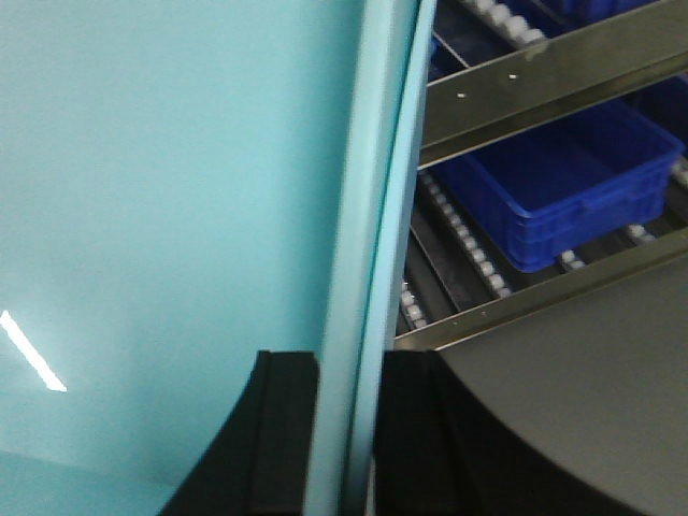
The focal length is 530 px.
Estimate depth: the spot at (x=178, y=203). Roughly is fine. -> 19 cm
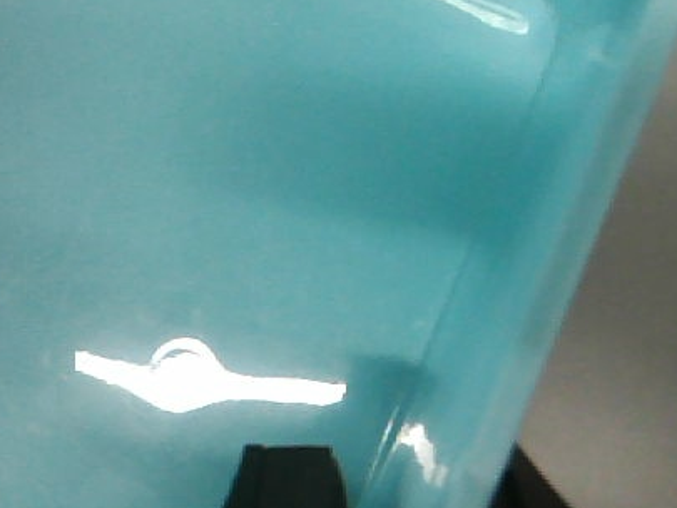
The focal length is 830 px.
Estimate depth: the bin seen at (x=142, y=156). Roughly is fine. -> 16 cm
